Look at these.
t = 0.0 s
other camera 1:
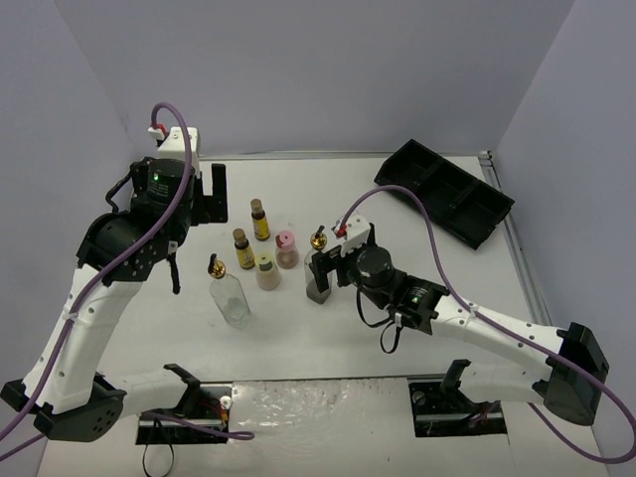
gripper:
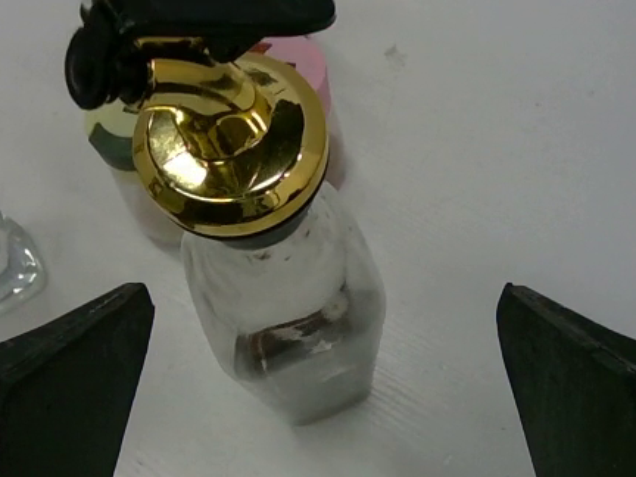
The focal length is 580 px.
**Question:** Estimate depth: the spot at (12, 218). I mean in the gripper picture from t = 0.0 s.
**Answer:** Depth: 38.3 centimeters.

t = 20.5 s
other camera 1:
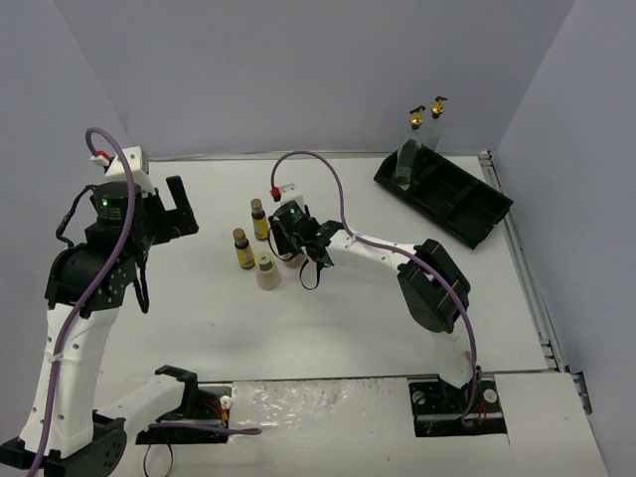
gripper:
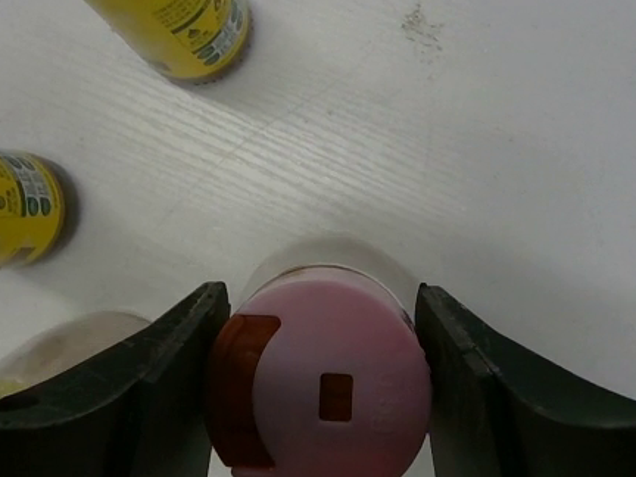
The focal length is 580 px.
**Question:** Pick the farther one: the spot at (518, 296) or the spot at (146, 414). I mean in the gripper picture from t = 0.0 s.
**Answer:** The more distant is the spot at (146, 414).

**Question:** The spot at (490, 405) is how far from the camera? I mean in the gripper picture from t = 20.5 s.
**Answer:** Somewhere near 8.1 centimeters.

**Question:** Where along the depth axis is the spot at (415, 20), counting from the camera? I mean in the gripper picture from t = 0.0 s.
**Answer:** Roughly 42.9 centimeters.

